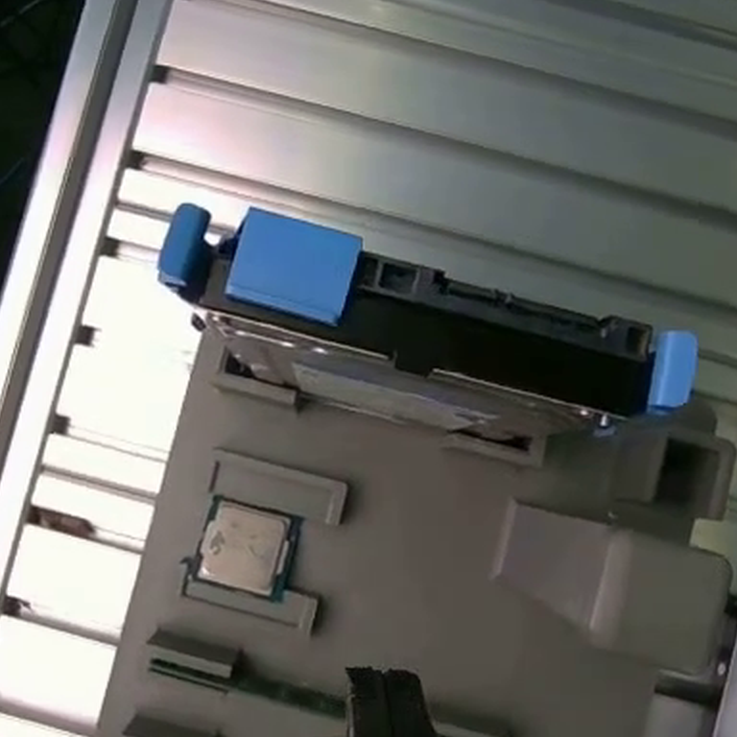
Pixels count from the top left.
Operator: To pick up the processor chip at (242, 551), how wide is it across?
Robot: 3.4 centimeters, roughly.
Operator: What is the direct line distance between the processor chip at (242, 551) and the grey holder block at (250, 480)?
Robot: They're about 2.8 centimeters apart.
